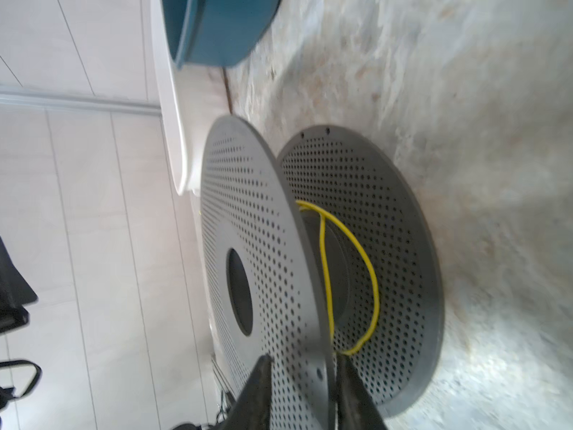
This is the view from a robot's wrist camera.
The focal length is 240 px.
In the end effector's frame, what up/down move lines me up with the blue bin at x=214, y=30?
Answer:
5.2 inches up
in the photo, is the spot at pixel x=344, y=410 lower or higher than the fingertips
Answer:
lower
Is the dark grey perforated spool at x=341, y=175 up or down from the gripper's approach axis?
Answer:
up
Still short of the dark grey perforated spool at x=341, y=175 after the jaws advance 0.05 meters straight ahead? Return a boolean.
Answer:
true
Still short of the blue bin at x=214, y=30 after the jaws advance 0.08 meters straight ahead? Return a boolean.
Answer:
true
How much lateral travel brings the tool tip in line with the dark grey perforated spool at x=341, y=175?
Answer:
1.0 inches to the right
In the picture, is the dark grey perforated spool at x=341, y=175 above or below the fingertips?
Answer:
above
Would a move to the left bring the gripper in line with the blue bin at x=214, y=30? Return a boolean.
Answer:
true
